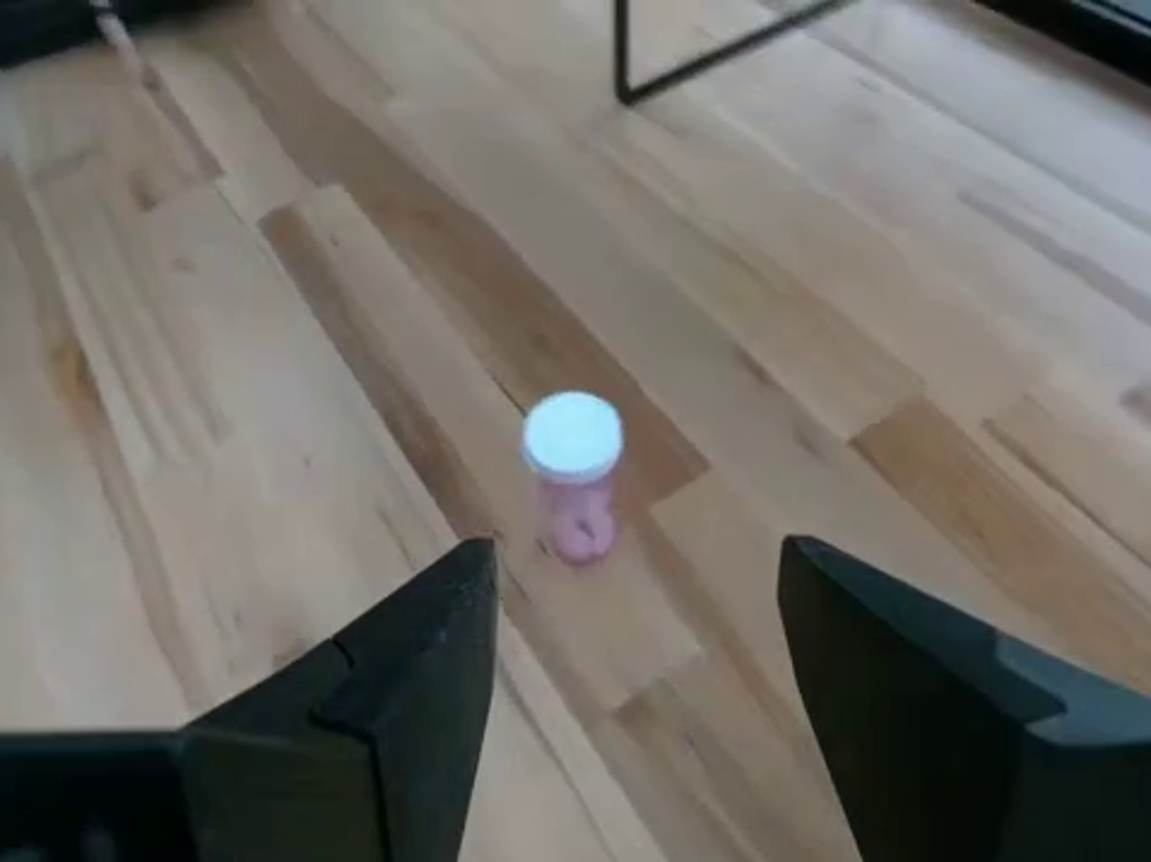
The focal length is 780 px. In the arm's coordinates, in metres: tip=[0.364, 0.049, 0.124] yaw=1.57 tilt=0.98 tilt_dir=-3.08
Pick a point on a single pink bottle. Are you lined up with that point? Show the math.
Single pink bottle: at (571, 477)
Spot straight below the gripper: (660, 778)
Offset right in the image ≈ -0.019 m
Offset up in the image ≈ 0.063 m
Image right, in the arm's axes = (cos(yaw), sin(yaw)) = (cos(1.57), sin(1.57)) = (0.001, 1.000)
Image up, in the arm's axes = (-sin(yaw), cos(yaw)) = (-1.000, 0.001)
Move = offset right × image right + offset up × image up = -0.019 × (0.001, 1.000) + 0.063 × (-1.000, 0.001) = (-0.063, -0.019) m
Target = tip + move = (0.364, 0.049) + (-0.063, -0.019) = (0.301, 0.030) m
Length of the move = √((-0.063)² + (-0.019)²) = 0.066 m
Lined up (within 0.02 m)? 0.066 ≥ 0.02, so no
